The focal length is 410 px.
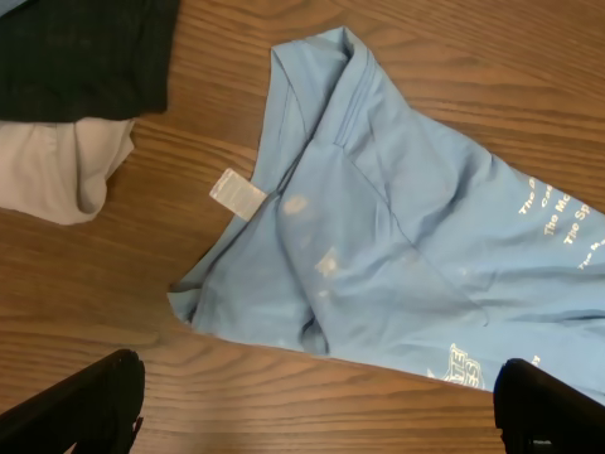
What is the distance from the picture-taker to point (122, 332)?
329mm

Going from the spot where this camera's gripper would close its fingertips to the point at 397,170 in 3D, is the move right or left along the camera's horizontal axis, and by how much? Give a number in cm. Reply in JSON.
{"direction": "right", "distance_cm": 7.5}

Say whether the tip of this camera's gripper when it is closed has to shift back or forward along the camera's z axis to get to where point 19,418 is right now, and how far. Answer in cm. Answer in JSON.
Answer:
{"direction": "back", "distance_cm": 3.2}

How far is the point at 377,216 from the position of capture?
340mm

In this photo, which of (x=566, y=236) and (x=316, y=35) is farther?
(x=566, y=236)

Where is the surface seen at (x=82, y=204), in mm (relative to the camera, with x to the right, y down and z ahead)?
(-148, -15, 282)

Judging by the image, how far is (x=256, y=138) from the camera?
0.321 metres

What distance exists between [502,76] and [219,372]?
0.343 meters

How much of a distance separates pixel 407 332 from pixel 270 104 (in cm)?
22.6

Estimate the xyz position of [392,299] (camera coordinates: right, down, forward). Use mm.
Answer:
(79, 63, 352)

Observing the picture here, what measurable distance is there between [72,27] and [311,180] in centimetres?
18.3

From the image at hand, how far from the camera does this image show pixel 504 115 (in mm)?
341

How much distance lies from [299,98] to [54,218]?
0.634 ft

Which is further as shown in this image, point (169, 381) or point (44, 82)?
point (169, 381)

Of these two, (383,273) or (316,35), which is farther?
(383,273)

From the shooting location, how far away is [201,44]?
0.306 m

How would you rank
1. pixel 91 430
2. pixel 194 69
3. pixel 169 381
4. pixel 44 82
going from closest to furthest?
pixel 91 430, pixel 44 82, pixel 194 69, pixel 169 381

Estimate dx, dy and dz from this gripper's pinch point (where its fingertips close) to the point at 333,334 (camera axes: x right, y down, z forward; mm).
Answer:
(23, 58, 255)

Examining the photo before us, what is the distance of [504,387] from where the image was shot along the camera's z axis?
8.9cm

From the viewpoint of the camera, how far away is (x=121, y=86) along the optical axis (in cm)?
26.7

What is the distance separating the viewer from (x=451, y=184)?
1.129 feet

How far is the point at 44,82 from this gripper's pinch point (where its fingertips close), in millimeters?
247

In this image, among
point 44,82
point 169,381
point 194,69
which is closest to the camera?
point 44,82

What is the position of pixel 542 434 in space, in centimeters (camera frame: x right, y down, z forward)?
(4.6, 4.0, 7.6)

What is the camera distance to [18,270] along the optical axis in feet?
1.029

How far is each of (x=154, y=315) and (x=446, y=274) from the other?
0.812 feet

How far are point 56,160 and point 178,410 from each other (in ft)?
0.707
